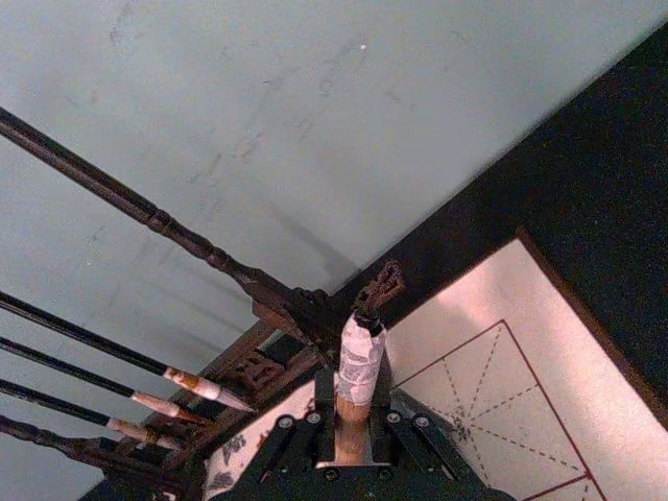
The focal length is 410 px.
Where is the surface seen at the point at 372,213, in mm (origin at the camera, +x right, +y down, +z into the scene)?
(39, -36, 396)

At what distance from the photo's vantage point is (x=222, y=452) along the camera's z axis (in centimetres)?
43.3

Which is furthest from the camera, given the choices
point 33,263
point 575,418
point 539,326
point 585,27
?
point 33,263

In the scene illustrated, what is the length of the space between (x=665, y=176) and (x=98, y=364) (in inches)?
22.36

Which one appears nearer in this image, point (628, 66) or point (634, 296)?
point (634, 296)

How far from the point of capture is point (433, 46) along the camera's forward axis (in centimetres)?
30.9

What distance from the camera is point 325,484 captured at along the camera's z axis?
10.5 centimetres

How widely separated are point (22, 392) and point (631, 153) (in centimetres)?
45.7

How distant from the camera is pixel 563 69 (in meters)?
0.329

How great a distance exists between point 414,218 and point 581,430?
0.237 metres

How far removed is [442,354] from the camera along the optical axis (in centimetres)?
29.6

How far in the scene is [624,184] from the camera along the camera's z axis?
0.265m

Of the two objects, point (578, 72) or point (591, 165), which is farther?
point (578, 72)

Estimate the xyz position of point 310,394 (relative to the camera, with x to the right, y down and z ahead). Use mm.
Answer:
(-19, 131, 376)

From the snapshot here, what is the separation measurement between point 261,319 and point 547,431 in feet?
0.616

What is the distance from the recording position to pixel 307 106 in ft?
1.074

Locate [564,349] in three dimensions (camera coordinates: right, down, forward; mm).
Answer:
(133, 56, 234)

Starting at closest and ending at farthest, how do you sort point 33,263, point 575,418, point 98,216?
point 575,418 < point 98,216 < point 33,263

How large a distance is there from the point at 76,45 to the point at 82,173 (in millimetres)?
134

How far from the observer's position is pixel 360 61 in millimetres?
311

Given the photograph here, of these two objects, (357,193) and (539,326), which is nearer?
(539,326)

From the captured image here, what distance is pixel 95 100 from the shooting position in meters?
0.308

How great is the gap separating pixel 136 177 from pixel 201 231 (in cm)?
7.4
